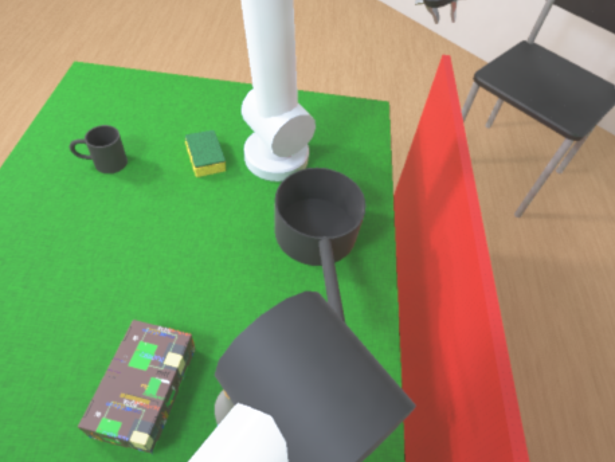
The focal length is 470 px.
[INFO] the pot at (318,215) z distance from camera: 96.9 centimeters.
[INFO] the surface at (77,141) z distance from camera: 94.8 centimeters.
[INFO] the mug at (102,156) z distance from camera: 95.0 centimeters.
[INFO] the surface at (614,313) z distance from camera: 166.3 centimeters.
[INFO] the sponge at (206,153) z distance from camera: 100.2 centimeters.
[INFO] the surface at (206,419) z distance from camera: 73.6 centimeters.
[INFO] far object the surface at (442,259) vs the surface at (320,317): The surface at (442,259).
